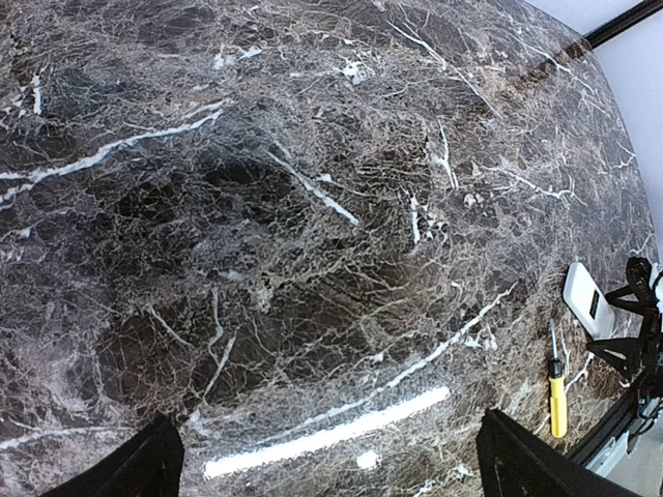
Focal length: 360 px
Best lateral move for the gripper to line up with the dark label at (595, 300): right.
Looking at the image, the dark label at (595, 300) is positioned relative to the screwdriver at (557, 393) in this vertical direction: up.
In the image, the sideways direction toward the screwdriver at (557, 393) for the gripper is right.
